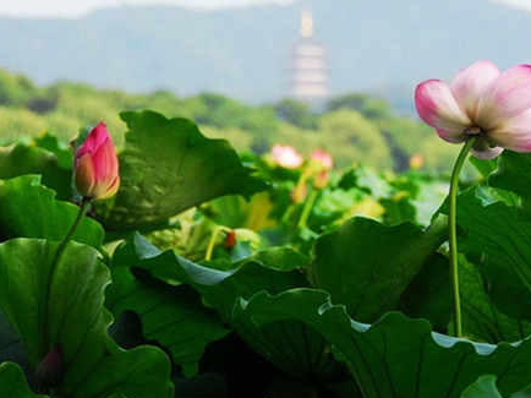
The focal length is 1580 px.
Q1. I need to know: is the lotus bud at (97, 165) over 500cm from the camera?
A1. no

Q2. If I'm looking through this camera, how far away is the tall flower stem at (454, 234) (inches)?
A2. ~75in

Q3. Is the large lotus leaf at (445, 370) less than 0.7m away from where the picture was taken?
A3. no

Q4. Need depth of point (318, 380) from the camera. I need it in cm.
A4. ~212cm

